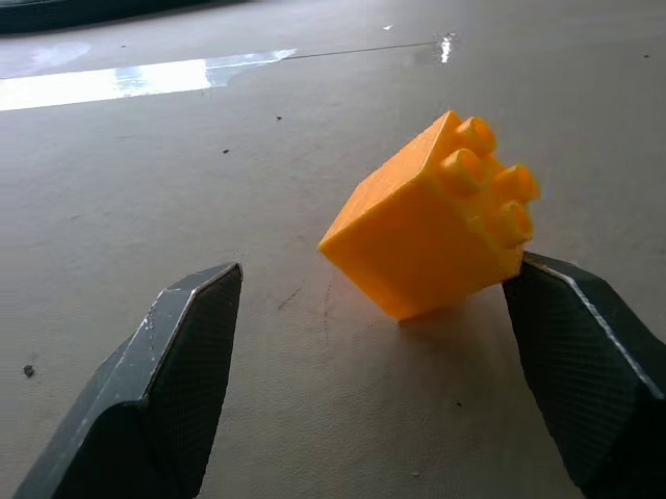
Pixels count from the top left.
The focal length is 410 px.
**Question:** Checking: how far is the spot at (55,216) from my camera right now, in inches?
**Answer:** 6.5 inches

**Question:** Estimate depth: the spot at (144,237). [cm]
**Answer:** 15.1 centimeters

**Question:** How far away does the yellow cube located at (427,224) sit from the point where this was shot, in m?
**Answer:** 0.085 meters

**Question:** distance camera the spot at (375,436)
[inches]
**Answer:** 3.7 inches

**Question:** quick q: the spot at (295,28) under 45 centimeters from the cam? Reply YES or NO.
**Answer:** YES

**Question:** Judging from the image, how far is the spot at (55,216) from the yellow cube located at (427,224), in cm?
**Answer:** 15.5 centimeters

